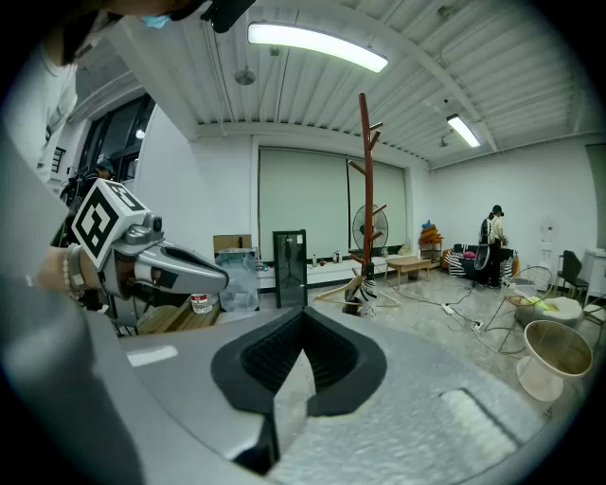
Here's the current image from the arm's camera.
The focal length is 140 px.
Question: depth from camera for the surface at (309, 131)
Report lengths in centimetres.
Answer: 210.7 cm

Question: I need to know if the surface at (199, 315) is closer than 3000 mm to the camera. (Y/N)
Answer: Y

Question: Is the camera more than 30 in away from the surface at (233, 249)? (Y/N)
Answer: Y

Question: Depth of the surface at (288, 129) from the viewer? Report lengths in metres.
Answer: 2.027 m

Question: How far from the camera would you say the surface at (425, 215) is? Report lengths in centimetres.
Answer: 291.7 cm

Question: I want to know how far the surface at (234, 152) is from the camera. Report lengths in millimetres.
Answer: 1981 mm

